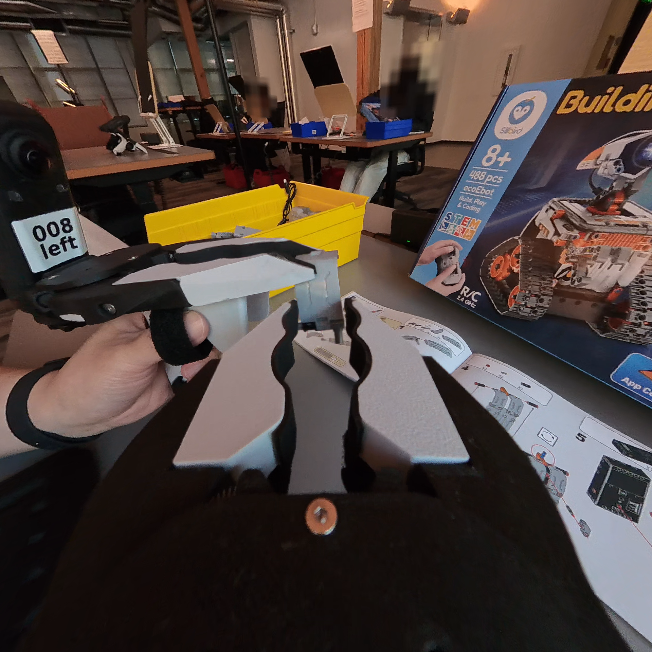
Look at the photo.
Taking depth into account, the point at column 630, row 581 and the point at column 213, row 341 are 0.268 m apart.
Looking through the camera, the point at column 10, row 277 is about 0.155 m away.
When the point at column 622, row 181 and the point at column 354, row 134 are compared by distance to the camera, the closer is the point at column 622, row 181.
